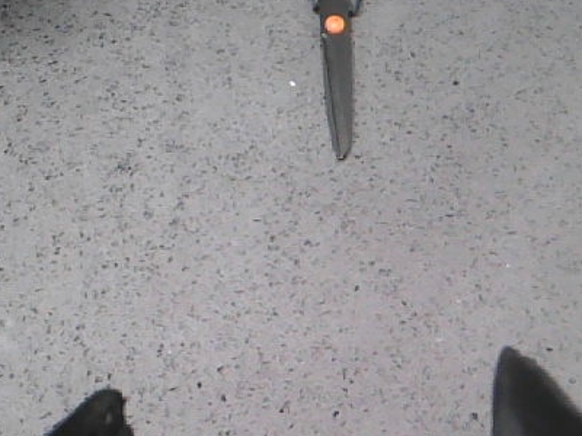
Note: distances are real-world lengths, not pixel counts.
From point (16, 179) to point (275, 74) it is 130 mm.
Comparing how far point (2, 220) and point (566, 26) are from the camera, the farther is point (566, 26).
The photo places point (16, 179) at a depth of 306 mm.
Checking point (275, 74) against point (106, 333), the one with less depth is point (106, 333).
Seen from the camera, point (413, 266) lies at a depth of 302 mm.
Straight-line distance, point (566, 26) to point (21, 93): 285 mm.
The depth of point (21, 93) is 330 mm.
